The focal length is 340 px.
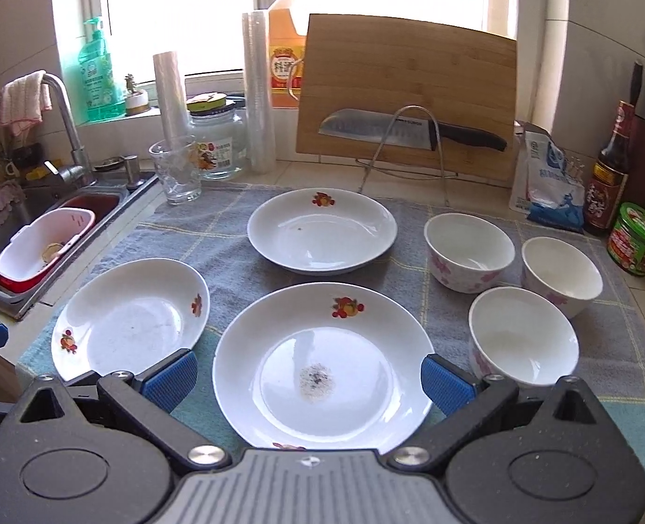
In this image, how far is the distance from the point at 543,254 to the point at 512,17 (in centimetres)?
52.0

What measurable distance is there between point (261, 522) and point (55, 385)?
67mm

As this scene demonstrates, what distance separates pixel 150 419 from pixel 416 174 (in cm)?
63.3

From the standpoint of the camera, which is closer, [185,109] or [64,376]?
[64,376]

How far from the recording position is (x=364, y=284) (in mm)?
385

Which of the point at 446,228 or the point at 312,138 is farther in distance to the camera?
the point at 312,138

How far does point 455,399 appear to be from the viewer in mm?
100

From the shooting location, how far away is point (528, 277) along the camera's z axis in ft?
1.09

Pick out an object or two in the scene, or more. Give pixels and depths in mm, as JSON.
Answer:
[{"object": "dark residue", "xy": [318, 381], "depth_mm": 285}, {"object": "checked towel", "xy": [229, 253], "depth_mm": 424}, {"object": "bowls", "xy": [523, 337], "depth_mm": 296}]

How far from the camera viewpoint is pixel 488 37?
0.44 m

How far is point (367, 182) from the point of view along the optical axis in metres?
0.59

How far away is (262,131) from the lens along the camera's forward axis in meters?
0.58

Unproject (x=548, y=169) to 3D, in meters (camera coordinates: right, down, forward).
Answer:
(0.390, -0.162, 0.492)

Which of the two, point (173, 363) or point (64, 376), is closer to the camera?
point (173, 363)

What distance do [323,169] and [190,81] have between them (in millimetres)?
421

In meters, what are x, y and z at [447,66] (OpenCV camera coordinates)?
(0.204, -0.317, 0.472)

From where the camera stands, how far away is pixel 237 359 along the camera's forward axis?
0.935 ft

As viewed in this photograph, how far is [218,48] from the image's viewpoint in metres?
0.70
